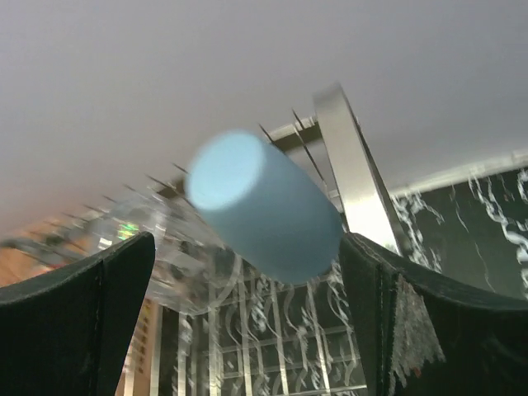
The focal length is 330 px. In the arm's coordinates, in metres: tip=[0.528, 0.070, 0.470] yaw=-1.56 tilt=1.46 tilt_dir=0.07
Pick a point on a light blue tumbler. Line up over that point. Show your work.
Light blue tumbler: at (262, 205)
Where the gripper would land: (395, 351)
Gap right in the picture ≈ 0.000 m
Gap up in the picture ≈ 0.025 m
Picture right, in the arm's axes = (cos(yaw), sin(yaw)) = (cos(-1.56), sin(-1.56)) = (0.011, -1.000)
Picture up, in the arm's axes = (-sin(yaw), cos(yaw)) = (1.000, 0.011)
Move = gap right × picture right + gap up × picture up = 0.000 × (0.011, -1.000) + 0.025 × (1.000, 0.011) = (0.025, 0.000) m
Target = tip + move = (0.528, 0.070) + (0.025, 0.000) = (0.553, 0.070) m
Distance to move = √(0.025² + 0.000²) = 0.025 m
Lined up to begin with (within 0.02 m)? 0.025 ≥ 0.02, so no
